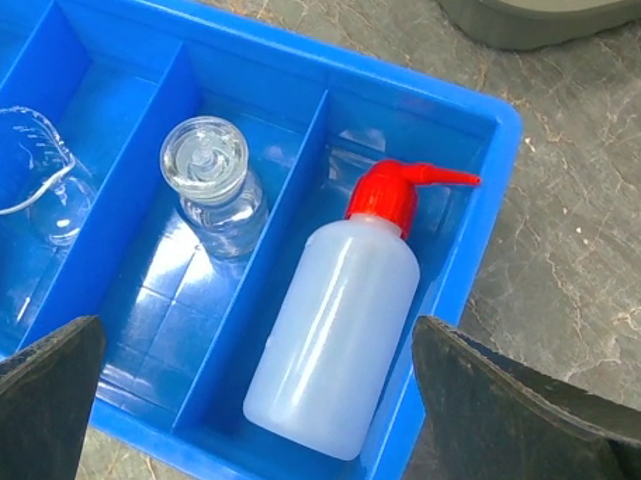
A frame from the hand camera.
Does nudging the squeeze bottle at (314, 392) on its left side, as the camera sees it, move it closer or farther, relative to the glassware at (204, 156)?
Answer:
farther
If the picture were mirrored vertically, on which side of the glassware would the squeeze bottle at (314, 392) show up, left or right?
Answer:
right
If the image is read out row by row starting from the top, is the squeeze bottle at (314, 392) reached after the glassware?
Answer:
yes
